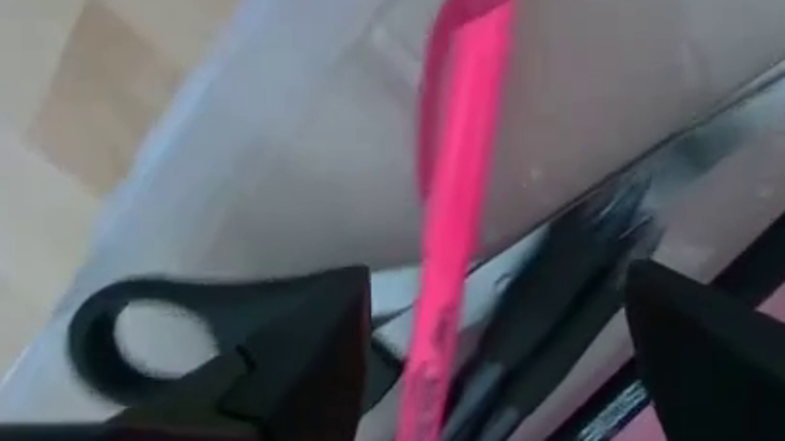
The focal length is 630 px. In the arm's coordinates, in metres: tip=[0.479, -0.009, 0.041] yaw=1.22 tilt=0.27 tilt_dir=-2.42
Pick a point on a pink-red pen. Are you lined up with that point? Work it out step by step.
Pink-red pen: pixel (459, 149)
Spot straight below the gripper: (514, 238)
Gap right in the picture: about -0.011 m
Gap up in the picture: about 0.021 m
Picture right, in the arm's axes = (cos(yaw), sin(yaw)) = (cos(1.22), sin(1.22)) = (0.344, 0.939)
Picture up, in the arm's axes = (-sin(yaw), cos(yaw)) = (-0.939, 0.344)
Move = gap right * picture right + gap up * picture up = -0.011 * (0.344, 0.939) + 0.021 * (-0.939, 0.344) = (-0.024, -0.003) m
New position = tip + move = (0.479, -0.009) + (-0.024, -0.003) = (0.455, -0.012) m
Distance to move = sqrt((-0.024)^2 + (-0.003)^2) = 0.024 m
Lined up (within 0.02 m)? 0.024 >= 0.02, so no
